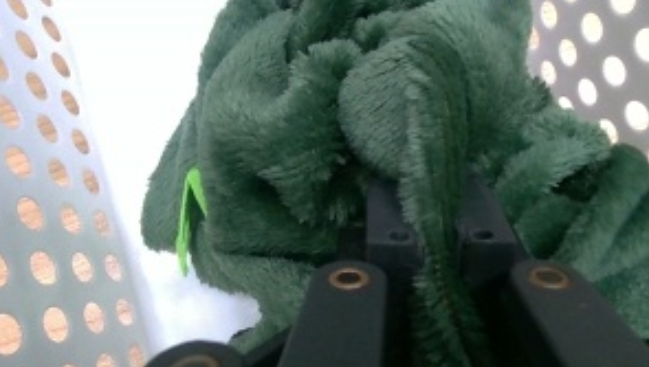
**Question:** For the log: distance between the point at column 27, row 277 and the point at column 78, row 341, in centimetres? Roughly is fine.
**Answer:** 2 cm

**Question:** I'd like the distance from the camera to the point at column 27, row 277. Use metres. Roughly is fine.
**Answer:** 0.12 m

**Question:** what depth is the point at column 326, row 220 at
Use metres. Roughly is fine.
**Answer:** 0.10 m

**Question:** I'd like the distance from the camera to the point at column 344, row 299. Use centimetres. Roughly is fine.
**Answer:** 7 cm

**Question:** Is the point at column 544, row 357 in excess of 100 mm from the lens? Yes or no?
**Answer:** no

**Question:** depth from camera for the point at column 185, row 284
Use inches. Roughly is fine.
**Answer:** 6 in

